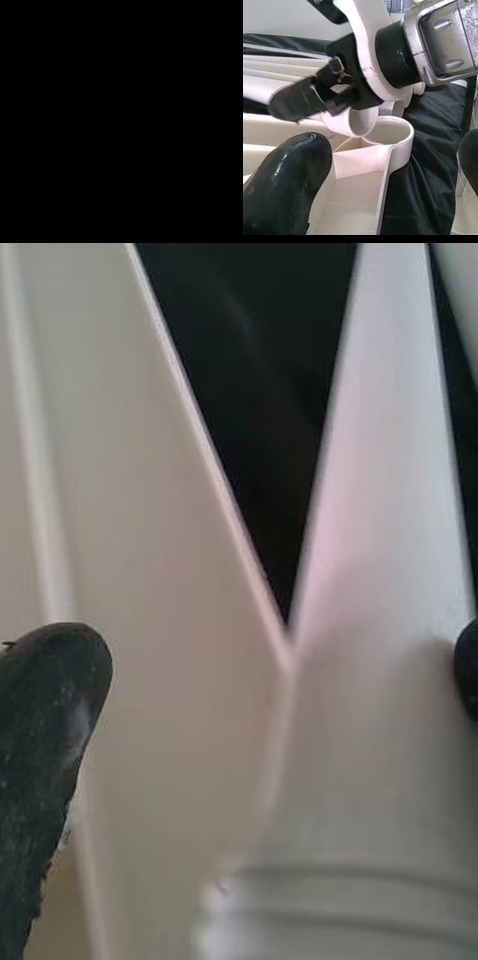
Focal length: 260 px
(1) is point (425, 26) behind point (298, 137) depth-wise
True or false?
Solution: true
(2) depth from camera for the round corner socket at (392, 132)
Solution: approx. 0.278 meters
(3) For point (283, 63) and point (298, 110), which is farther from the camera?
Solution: point (283, 63)
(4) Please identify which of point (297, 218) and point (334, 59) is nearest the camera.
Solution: point (297, 218)
